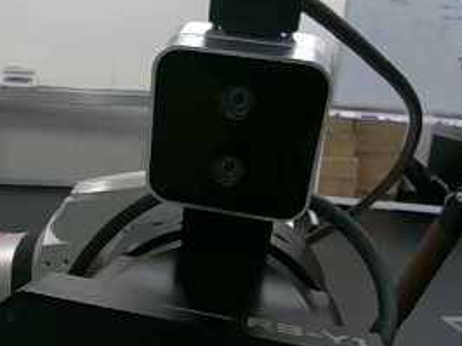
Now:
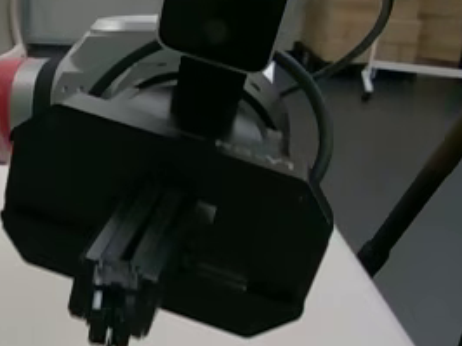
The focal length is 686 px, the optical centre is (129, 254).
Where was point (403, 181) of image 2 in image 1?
[355, 312]
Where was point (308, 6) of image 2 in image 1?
hidden
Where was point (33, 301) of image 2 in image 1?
out of view
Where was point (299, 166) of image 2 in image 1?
moved
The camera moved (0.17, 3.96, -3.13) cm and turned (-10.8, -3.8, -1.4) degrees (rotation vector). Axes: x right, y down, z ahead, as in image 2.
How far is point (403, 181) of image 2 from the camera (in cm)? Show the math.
Match in image 1: (355, 312)
Lens distortion: small
Corrected for the turn = (355, 312) rotated by (10.8, 3.8, 1.4) degrees = (407, 188)
Shift in y = 188 - 181 = 7 px, too small to triangulate
Estimated depth ~ 313.2 cm
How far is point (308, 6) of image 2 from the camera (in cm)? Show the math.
Match in image 1: hidden, so can't triangulate
Estimated depth ~ 463.5 cm
